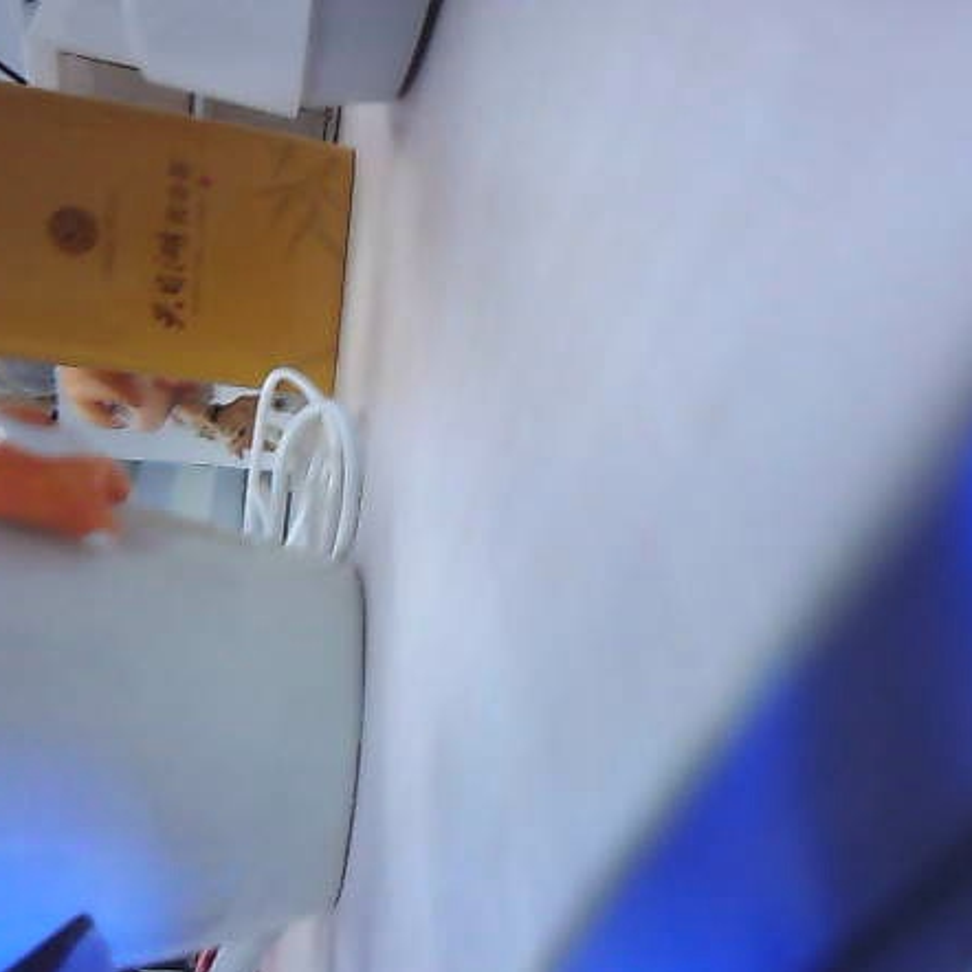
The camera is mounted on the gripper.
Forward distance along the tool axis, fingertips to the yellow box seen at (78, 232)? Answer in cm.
24.6

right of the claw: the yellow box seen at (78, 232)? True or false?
false

